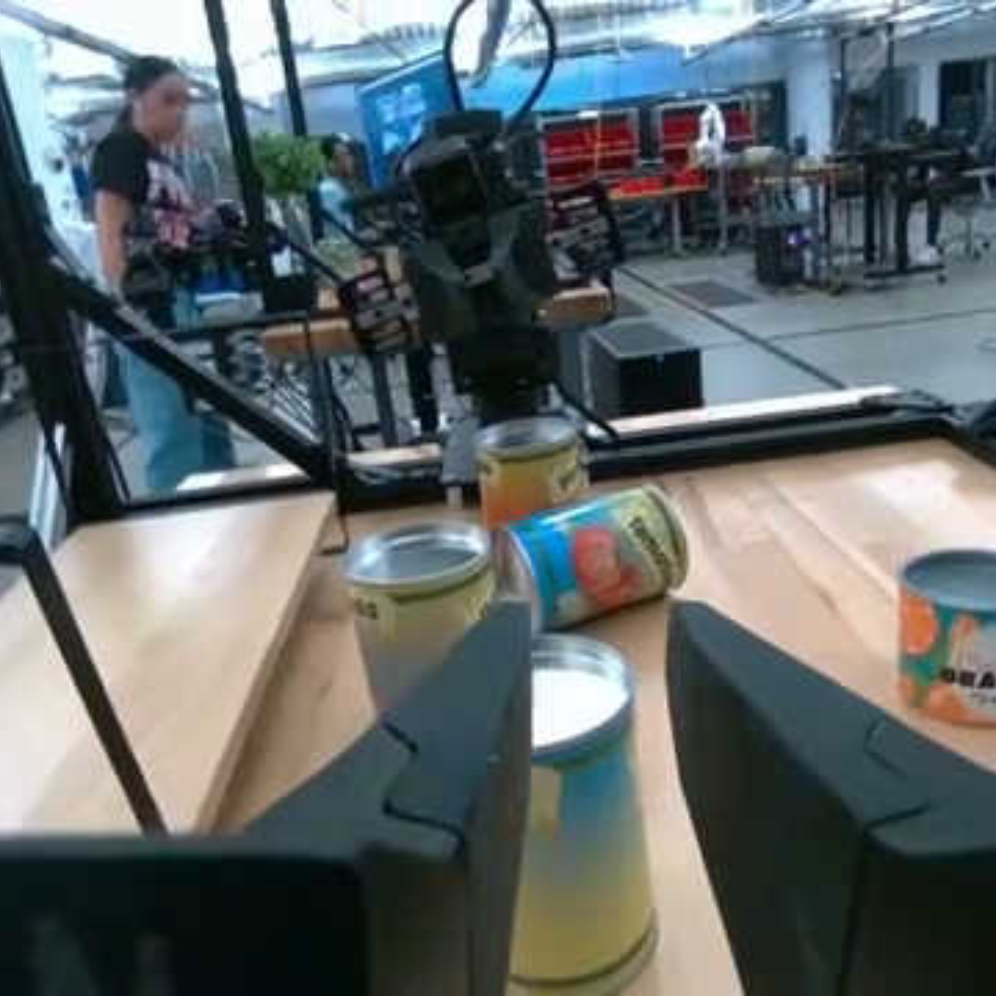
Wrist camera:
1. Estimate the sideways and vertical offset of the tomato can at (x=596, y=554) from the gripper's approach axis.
1.0 in right and 5.9 in down
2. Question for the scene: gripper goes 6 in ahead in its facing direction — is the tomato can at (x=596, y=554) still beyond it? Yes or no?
yes
